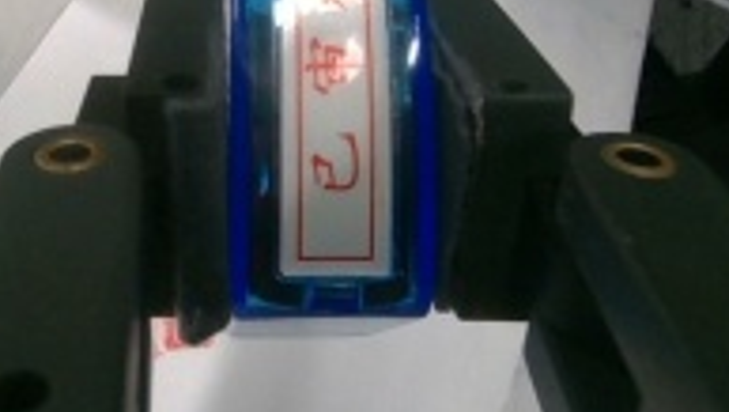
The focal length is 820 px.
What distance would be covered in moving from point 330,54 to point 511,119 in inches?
0.87

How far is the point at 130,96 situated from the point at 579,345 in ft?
0.169

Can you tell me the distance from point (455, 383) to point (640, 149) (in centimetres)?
13.8

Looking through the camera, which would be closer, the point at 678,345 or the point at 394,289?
the point at 678,345

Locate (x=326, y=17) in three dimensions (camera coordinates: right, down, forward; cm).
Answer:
(-0.5, -2.2, 9.5)

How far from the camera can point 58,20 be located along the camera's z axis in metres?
0.214

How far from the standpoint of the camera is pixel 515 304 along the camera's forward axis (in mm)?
98

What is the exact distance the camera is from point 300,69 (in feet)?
0.309

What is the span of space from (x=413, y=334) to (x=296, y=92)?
13.2 centimetres

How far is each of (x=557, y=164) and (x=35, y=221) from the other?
54mm

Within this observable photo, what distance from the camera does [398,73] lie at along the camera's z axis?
3.77 inches

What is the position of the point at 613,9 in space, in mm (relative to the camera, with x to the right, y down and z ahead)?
(86, -69, 294)

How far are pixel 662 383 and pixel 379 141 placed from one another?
0.137 feet

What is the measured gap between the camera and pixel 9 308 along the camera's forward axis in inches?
2.30

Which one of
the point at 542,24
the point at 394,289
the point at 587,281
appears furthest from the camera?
the point at 542,24

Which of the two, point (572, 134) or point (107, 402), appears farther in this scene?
point (572, 134)

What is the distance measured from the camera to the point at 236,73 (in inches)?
3.69

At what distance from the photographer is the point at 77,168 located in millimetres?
75

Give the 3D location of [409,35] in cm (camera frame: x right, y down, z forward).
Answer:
(0.5, -2.0, 9.7)

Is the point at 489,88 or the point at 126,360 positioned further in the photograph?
the point at 489,88

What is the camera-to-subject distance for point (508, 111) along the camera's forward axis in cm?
8.7

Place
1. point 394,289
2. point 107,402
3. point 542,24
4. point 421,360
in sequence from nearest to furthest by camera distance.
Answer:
point 107,402 → point 394,289 → point 421,360 → point 542,24

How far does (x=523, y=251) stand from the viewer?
9.4 cm
